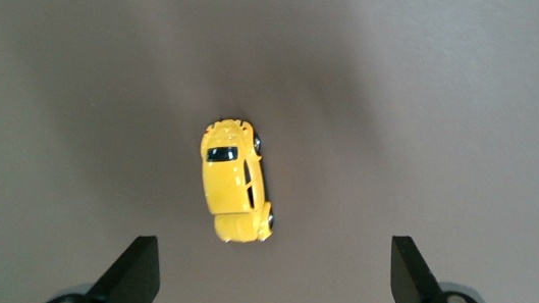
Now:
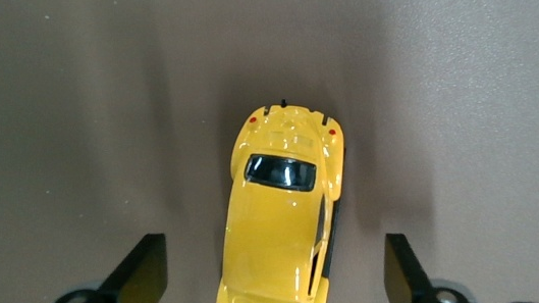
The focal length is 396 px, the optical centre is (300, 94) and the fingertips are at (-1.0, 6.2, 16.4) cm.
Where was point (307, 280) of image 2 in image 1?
[247, 200]
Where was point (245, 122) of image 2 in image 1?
[204, 133]
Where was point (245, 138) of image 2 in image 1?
[204, 141]
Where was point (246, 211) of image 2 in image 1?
[213, 179]
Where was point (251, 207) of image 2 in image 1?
[213, 174]
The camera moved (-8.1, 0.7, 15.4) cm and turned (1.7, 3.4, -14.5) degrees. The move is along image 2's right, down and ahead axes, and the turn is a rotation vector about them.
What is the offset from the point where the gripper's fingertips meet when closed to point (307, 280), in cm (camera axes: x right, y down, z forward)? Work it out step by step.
In image 1: (247, 200)
Lens distortion: small
Corrected for the turn = (247, 200) rotated by (-1.7, -3.4, 14.5) degrees = (196, 194)
Shift in x = 196 - 307 = -111 px
Pixels from centre = 196 - 300 = -104 px
Depth = (focal length * move right - pixels from centre * move ahead) / shift = (396 * (-8.1) - (-104) * 15.4) / (-111) = (-3207.6 - (-1601.6)) / (-111) = -1606 / (-111) = 14.5 cm
Right of the camera = (x - centre x) * depth / focal length = (307 - 300) * 14.5 / 396 = 0.3 cm
Down from the camera = (y - centre y) * depth / focal length = (280 - 94) * 14.5 / 396 = 6.8 cm
From the fingertips = (right, down, depth) - fingertips = (0.3, 6.8, 14.5) - (-1.0, 6.2, 16.4) = (1.3, 0.6, -1.9) cm
Between the fingers? yes
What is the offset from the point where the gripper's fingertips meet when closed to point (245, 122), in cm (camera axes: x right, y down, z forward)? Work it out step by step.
In image 1: (204, 133)
Lens distortion: small
Corrected for the turn = (204, 133) rotated by (-1.7, -3.4, 14.5) degrees = (170, 117)
Shift in x = 170 - 245 = -75 px
Pixels from centre = 170 - 300 = -130 px
Depth = (focal length * move right - pixels from centre * move ahead) / shift = (396 * (-8.1) - (-130) * 15.4) / (-75) = (-3207.6 - (-2002)) / (-75) = -1205.6 / (-75) = 16.1 cm
Right of the camera = (x - centre x) * depth / focal length = (245 - 300) * 16.1 / 396 = -2.2 cm
Down from the camera = (y - centre y) * depth / focal length = (122 - 94) * 16.1 / 396 = 1.1 cm
From the fingertips = (right, down, depth) - fingertips = (-2.2, 1.1, 16.1) - (-1.0, 6.2, 16.4) = (-1.2, -5.1, -0.3) cm
Between the fingers? no
